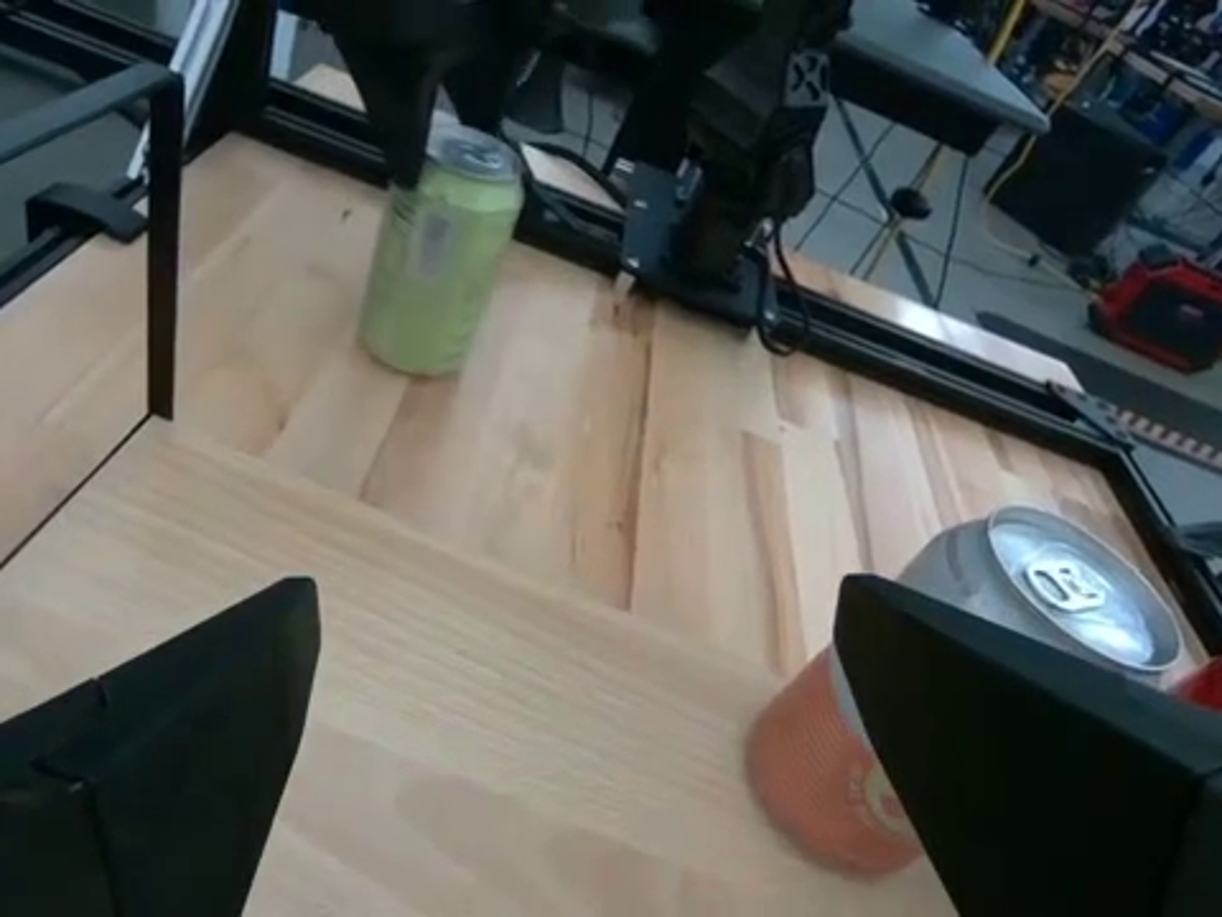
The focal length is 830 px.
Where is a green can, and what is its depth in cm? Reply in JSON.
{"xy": [451, 215], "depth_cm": 40.6}
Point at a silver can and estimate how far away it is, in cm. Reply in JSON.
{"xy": [1011, 564], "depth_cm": 22.1}
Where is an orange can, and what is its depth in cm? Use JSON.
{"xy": [818, 780], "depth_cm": 26.6}
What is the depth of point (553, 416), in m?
0.483
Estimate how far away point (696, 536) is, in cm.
44.7
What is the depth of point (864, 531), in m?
0.502
